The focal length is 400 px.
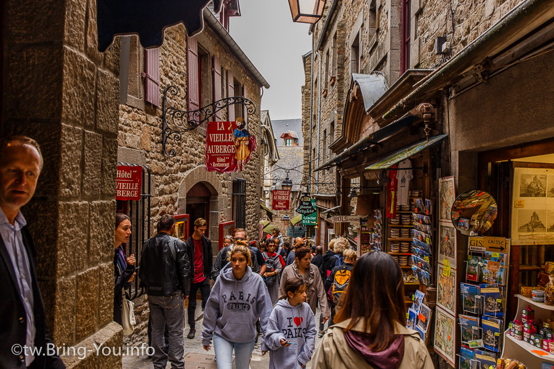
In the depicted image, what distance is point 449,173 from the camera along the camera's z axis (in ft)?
15.5

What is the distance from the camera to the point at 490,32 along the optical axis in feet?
9.13

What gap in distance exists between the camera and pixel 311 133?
2172cm

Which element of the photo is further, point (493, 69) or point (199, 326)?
point (199, 326)

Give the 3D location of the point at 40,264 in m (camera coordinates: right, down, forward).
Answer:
(-1.17, 0.40, 1.99)

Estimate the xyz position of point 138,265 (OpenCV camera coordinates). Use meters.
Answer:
(-2.15, 1.27, 6.27)

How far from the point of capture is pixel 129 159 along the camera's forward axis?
599 centimetres

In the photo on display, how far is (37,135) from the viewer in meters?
2.02

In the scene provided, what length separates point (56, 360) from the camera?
185cm

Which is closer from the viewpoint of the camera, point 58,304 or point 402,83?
point 58,304

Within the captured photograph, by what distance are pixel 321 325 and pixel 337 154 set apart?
837 cm

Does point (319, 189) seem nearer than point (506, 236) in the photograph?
No

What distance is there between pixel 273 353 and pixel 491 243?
8.02 feet

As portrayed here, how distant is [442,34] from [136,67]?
4494 millimetres

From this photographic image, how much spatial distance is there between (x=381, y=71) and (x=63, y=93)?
7.31 meters

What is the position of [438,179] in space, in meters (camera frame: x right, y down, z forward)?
(1.95, -0.06, 4.86)

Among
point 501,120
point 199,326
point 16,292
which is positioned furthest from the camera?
point 199,326

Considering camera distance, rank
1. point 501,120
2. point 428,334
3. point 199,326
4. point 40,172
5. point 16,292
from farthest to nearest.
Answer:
point 199,326, point 428,334, point 501,120, point 40,172, point 16,292

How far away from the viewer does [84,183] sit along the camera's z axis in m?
2.19

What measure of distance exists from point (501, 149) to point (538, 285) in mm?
1350

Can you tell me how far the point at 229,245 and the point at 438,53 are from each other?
4083mm

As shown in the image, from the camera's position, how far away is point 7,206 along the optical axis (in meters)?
1.70

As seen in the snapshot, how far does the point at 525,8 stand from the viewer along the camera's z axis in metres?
2.37
